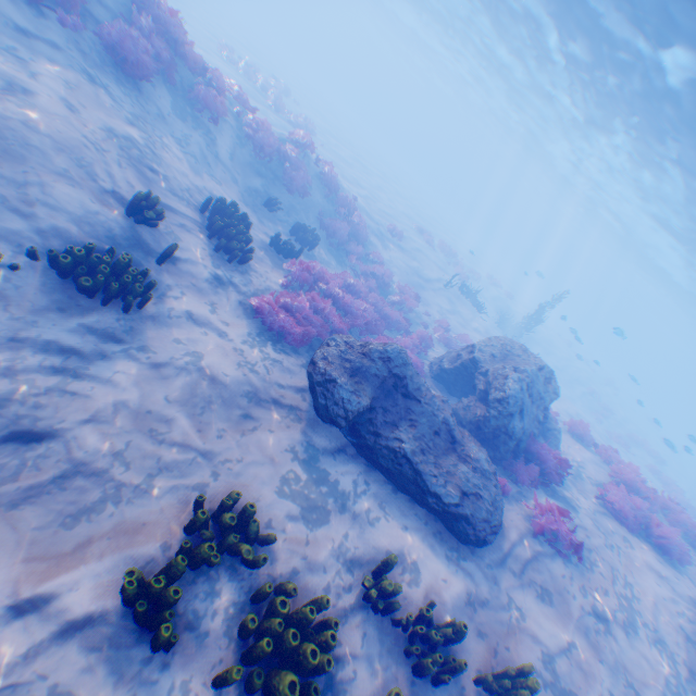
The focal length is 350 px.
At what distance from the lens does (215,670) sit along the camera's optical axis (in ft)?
12.5

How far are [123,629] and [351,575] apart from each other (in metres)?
3.04

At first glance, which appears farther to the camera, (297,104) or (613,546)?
(297,104)

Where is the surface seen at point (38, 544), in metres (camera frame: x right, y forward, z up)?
(-3.32, 3.73, -2.11)

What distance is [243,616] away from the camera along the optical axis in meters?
4.32

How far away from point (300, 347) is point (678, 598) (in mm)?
11114

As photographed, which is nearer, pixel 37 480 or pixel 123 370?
pixel 37 480

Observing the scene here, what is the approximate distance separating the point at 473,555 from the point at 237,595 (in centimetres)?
453

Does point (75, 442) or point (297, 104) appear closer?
point (75, 442)

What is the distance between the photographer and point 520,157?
2202 inches

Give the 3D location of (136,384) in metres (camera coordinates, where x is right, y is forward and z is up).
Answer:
(-3.32, 5.46, -0.57)

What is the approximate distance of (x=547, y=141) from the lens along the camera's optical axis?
36.7 metres

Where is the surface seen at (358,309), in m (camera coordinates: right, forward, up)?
(0.36, 12.01, 1.33)

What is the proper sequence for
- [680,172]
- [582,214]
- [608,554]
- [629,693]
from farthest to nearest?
[582,214] > [680,172] > [608,554] > [629,693]

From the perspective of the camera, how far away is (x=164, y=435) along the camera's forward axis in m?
5.21

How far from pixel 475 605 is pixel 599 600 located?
3.35 m

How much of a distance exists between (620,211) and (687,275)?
9.35 m

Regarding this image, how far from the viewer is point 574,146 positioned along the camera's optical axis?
31031mm

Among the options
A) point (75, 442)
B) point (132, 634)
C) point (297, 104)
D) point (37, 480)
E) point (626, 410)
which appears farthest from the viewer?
point (626, 410)

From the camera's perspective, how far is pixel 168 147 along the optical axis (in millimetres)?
9594

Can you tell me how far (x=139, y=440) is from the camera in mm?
4961

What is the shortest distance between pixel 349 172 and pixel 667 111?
1784 centimetres

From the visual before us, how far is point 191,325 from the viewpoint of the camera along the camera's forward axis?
22.4 feet
